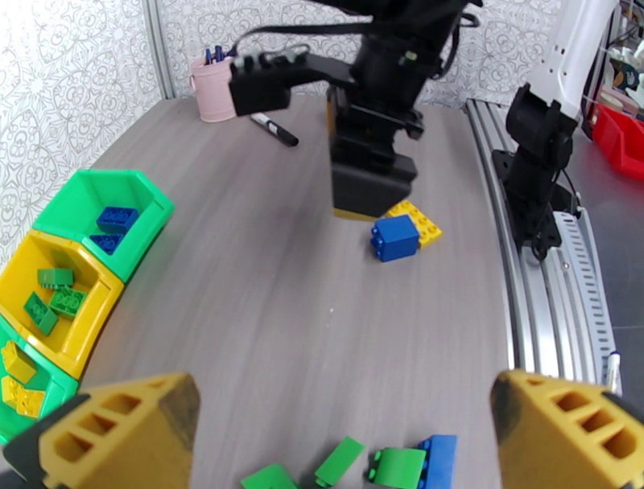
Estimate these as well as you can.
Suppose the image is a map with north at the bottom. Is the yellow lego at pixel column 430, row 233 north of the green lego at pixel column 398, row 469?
No.
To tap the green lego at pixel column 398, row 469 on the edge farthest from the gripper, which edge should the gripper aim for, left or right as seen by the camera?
Right.
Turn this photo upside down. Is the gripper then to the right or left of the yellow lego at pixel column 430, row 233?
Right.
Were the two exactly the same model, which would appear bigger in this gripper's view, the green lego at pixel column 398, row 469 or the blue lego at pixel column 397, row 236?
The green lego.
